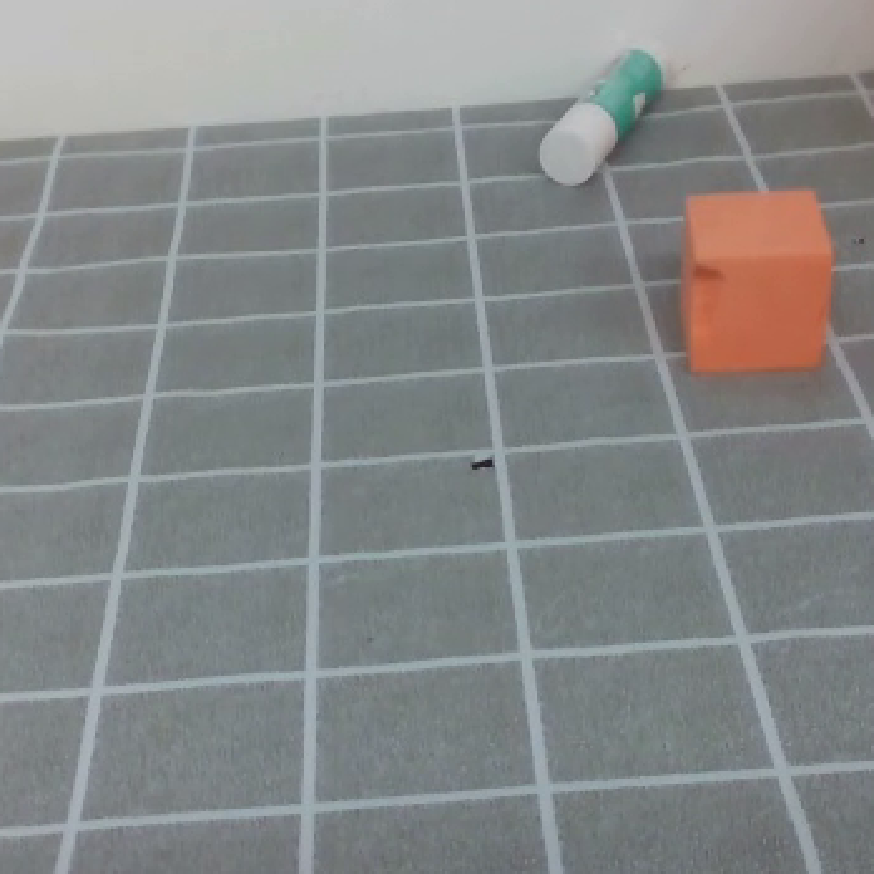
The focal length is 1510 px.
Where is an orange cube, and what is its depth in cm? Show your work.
Pixel: (757, 252)
Edges: (757, 194), (757, 370)
Span in the image = 370 - 194 = 176 px
Real span ≈ 4.9 cm
Distance = focal length · real span / span in the image = 1510 · 4.9 / 176 = 42.0 cm
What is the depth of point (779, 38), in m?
0.58
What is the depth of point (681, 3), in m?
0.57
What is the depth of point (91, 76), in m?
0.59
